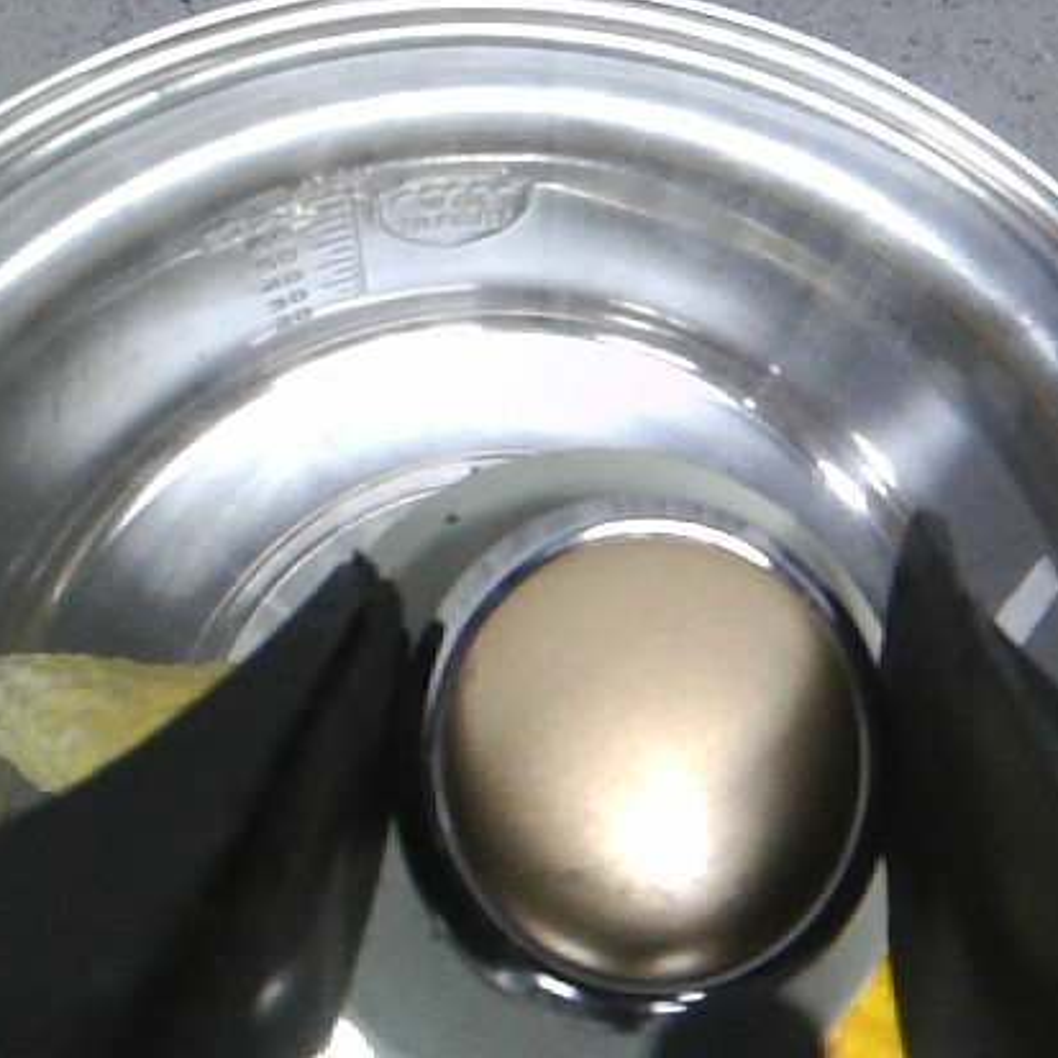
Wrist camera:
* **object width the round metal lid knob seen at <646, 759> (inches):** 1.4
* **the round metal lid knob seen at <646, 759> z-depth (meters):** 0.104
